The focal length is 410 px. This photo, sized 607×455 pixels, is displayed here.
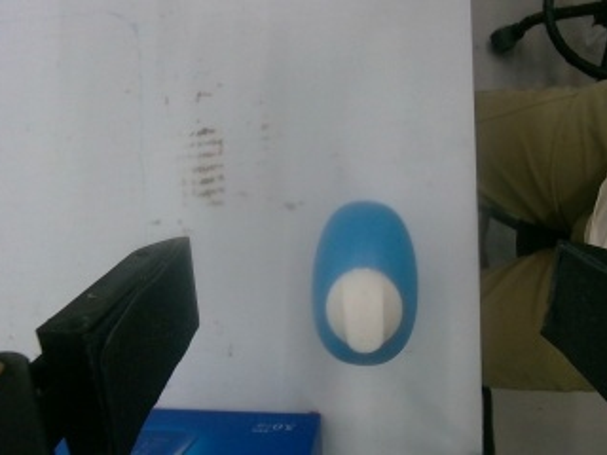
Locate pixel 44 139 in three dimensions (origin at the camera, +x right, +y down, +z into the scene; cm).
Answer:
(-24.5, -8.4, 40.4)

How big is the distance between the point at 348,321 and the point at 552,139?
1.339 ft

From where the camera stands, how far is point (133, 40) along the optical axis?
1.285 ft

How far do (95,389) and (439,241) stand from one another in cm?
32.4

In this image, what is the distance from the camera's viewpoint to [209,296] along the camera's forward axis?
1.248 feet

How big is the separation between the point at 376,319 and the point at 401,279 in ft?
0.11

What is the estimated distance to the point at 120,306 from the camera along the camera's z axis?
7.1 centimetres

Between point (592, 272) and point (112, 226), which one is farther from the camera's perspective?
point (112, 226)

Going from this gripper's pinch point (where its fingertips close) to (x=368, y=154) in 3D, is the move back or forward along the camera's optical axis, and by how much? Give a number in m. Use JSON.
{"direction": "forward", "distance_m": 0.248}

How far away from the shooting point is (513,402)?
903 mm

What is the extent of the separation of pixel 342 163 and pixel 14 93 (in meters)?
0.32

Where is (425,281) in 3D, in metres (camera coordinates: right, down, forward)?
(0.107, 0.047, 0.353)

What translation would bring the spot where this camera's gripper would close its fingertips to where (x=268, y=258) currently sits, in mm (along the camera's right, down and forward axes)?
(-47, 21, 260)

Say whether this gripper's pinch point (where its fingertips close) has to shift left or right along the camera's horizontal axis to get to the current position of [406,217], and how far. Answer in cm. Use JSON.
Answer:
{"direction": "right", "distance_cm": 7.4}

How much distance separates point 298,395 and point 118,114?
307 mm

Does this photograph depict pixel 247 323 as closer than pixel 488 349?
Yes

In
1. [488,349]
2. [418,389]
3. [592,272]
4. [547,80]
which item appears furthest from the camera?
[547,80]

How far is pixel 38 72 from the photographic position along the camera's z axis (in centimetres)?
40.5

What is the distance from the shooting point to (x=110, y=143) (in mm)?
394

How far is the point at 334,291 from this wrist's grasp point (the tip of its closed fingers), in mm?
70

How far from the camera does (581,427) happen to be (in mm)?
883

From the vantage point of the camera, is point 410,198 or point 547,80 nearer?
point 410,198

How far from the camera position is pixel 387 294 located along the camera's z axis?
16.9 centimetres

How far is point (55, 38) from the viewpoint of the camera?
40.3 cm

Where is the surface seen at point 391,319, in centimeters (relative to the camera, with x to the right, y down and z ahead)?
(3.7, 3.8, 16.9)

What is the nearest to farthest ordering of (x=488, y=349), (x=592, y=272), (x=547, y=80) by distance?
(x=592, y=272) → (x=488, y=349) → (x=547, y=80)

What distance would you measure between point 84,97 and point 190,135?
4.35 inches
